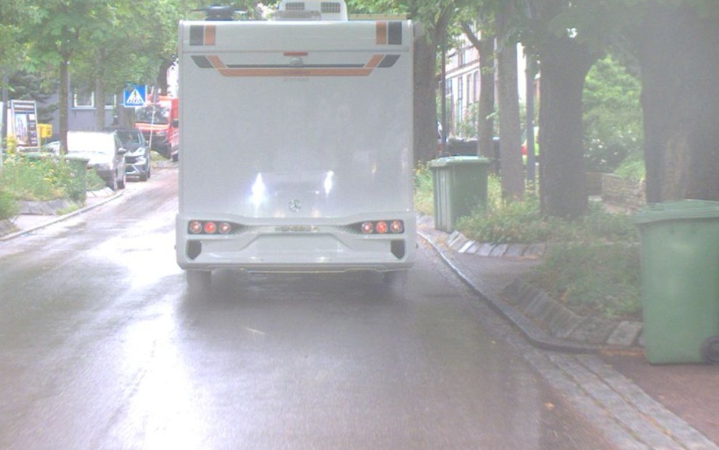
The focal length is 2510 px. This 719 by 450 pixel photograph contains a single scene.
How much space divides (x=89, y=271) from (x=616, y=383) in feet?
42.0

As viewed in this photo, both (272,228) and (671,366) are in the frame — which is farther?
(272,228)

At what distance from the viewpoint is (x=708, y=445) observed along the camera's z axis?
1266cm

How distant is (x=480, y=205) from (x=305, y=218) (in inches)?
473

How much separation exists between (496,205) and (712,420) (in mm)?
20979

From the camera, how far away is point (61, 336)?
18876mm

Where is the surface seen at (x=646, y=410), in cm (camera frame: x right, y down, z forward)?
(164, 105, 1435)

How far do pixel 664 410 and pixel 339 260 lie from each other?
8.78 m

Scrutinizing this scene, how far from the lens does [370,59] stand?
2289 centimetres

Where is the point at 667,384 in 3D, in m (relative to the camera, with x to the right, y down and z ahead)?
(1.91, 0.98, 15.59)

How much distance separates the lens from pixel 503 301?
23.0m

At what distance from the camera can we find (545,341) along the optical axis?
1875 cm

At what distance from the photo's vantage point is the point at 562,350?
59.6 ft

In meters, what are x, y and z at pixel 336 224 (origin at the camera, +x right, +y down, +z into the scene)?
(-0.21, 0.00, 22.88)

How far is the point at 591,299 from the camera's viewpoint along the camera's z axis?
64.3 ft

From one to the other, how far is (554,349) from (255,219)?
5307mm

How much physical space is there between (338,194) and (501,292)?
6.24 ft

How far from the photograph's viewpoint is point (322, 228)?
22.9 m

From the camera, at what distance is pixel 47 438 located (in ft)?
41.4
